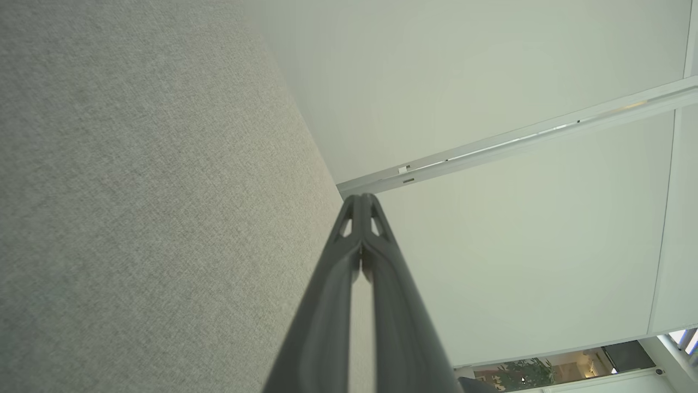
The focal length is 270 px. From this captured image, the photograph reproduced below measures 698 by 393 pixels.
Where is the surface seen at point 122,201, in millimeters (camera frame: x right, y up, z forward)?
(-128, -8, 145)

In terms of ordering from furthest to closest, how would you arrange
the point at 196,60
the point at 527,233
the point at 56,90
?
1. the point at 527,233
2. the point at 196,60
3. the point at 56,90

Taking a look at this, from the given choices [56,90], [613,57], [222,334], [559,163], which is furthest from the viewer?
[559,163]

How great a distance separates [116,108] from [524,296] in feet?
3.69

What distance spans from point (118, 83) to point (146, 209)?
8.0 centimetres

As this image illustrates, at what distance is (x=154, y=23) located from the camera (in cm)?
19.4

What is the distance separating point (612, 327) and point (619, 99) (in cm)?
82.3

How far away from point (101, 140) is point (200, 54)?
12.9 cm

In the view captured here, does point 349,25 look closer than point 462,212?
Yes

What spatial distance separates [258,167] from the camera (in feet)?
0.87

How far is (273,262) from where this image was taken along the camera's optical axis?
24.8 centimetres

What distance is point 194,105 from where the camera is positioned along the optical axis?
0.690 ft

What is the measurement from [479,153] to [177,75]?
71.3 centimetres

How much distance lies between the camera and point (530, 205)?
2.453ft

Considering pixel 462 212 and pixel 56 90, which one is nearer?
pixel 56 90

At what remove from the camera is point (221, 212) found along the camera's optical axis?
20.6cm

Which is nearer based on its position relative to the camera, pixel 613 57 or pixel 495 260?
pixel 613 57

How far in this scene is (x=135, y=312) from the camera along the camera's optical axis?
0.14 meters

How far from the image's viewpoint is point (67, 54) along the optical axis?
0.444ft

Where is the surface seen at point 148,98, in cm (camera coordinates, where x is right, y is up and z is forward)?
(-13.5, 6.0, 17.3)

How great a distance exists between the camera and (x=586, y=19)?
544 mm

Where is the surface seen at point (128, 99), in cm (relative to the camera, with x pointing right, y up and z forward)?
(-13.8, 5.6, 16.2)

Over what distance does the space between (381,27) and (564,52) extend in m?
0.42
